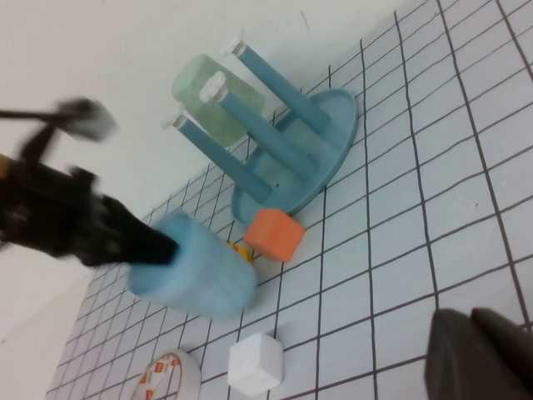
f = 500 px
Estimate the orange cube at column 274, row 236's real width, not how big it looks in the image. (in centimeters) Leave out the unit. 4.4
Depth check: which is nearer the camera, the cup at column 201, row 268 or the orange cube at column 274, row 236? cup
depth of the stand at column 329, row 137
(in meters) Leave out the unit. 0.483
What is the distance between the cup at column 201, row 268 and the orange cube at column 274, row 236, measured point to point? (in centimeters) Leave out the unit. 8.9
